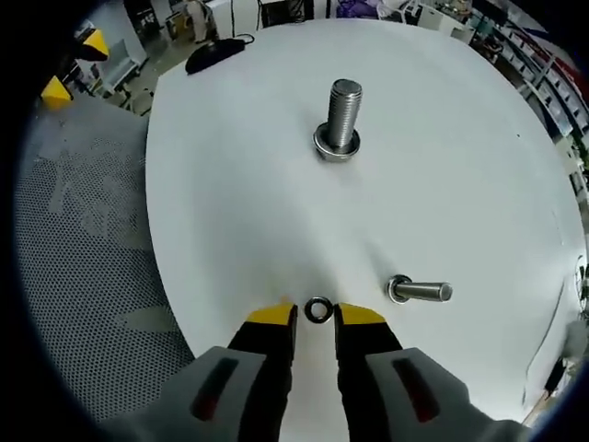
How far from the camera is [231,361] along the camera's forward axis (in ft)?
0.169

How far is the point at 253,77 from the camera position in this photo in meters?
0.199

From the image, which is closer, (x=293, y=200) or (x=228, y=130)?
(x=293, y=200)

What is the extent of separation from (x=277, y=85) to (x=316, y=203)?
0.530 feet

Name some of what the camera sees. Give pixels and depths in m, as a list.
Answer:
- small steel washer (318, 309): 0.126 m
- smaller bolt (418, 292): 0.090 m
- large threaded stud (340, 115): 0.113 m
- white table (230, 185): 0.153 m

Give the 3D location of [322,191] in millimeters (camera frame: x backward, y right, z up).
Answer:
(-150, 12, 22)

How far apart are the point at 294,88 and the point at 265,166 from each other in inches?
4.43

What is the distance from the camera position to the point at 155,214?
5.81 inches

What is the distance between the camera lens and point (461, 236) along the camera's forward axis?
0.453 ft

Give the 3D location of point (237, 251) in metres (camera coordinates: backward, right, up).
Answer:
(-0.138, -0.052, -0.024)

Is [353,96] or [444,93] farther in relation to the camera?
[444,93]

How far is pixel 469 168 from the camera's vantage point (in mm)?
159

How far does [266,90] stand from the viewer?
189 millimetres

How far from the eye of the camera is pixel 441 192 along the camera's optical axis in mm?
150

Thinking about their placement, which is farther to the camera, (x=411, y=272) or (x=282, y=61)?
(x=282, y=61)

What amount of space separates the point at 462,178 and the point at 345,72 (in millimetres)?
195

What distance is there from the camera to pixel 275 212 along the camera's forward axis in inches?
5.75

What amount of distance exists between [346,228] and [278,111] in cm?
13.6
